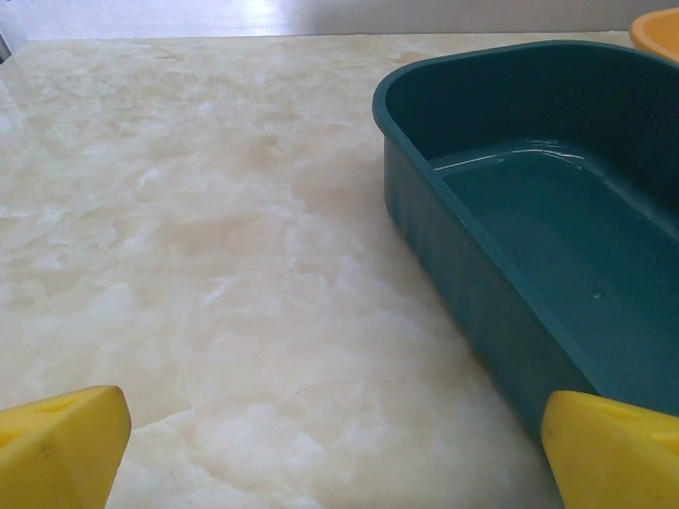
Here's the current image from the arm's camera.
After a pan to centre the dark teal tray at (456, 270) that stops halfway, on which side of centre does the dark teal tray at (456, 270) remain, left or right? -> right
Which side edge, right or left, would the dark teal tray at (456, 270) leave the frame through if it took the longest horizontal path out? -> left
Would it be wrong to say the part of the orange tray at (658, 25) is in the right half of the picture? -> no
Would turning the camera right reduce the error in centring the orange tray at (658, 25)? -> yes
